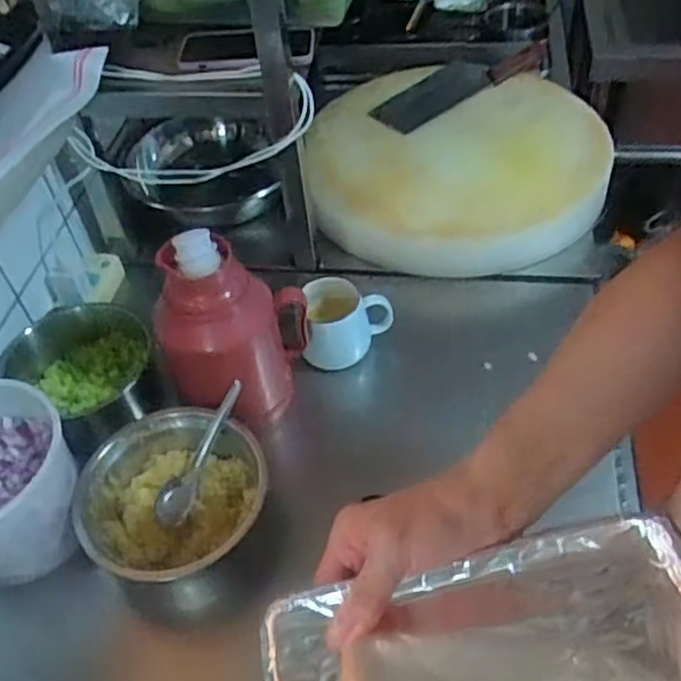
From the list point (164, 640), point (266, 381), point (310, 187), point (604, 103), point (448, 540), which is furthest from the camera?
point (604, 103)

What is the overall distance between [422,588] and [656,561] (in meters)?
0.136

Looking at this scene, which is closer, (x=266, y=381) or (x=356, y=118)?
(x=266, y=381)

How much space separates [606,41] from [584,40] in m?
0.115

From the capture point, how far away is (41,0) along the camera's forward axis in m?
0.864

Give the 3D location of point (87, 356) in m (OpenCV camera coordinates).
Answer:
(-0.319, 0.020, 0.910)

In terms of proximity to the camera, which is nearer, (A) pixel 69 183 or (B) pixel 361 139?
(A) pixel 69 183

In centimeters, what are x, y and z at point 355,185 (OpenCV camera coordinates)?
(2.2, -22.8, 106.2)

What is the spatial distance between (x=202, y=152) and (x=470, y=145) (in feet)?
1.446

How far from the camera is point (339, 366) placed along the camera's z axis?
900 mm

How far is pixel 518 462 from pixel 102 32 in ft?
2.486

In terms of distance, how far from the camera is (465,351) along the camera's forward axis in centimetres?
93.7

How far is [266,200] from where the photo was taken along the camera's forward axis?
1.076 metres

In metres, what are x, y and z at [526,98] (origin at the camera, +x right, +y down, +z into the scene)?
(0.308, -0.401, 1.199)

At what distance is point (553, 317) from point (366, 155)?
38.5 centimetres

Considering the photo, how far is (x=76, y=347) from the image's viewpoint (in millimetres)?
910

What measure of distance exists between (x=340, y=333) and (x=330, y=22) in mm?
428

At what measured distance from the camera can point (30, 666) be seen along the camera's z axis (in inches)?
31.70

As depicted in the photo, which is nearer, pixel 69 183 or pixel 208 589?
pixel 208 589

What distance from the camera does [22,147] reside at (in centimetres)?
76.8

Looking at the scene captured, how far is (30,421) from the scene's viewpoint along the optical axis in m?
0.767

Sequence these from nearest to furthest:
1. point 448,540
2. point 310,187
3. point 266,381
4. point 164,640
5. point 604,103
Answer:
1. point 448,540
2. point 164,640
3. point 266,381
4. point 310,187
5. point 604,103

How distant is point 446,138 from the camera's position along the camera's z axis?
3.681 feet
